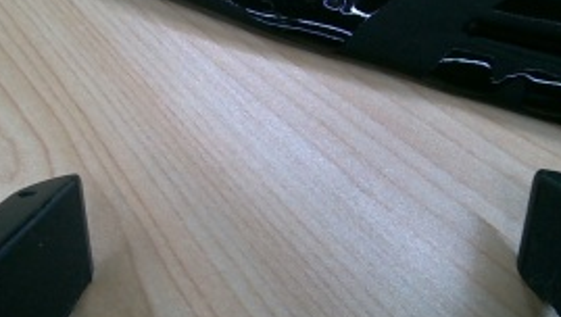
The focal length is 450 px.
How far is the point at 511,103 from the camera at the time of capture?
11.5 cm

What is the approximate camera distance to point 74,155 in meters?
0.109

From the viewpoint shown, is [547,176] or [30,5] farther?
[30,5]

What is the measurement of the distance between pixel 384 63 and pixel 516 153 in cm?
3.9

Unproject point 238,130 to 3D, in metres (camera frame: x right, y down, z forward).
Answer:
(-0.011, -0.007, 0.114)

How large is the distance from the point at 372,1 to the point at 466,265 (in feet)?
0.226

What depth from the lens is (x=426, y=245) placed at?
0.337ft

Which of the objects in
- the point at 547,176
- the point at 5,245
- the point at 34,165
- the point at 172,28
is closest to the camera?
the point at 5,245

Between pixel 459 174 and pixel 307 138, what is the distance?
3.7 centimetres

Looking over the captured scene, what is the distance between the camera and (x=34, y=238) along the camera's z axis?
0.065 m

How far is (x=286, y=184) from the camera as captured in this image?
0.108 m

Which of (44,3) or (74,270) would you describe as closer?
(74,270)

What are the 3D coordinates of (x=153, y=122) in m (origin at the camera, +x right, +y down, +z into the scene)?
(-0.032, -0.009, 0.114)

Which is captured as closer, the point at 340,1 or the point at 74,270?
the point at 74,270

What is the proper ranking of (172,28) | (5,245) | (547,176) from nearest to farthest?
(5,245) → (547,176) → (172,28)

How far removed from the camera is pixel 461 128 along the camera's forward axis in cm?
11.6

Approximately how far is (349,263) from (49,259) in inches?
2.38

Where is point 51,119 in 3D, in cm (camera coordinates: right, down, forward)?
(-5.9, -1.0, 11.3)

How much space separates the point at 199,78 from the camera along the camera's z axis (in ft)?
0.395

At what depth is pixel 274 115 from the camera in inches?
4.57

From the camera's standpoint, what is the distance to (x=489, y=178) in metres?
0.110

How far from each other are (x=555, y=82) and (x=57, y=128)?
0.123 metres

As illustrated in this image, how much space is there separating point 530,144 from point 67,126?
11.6cm
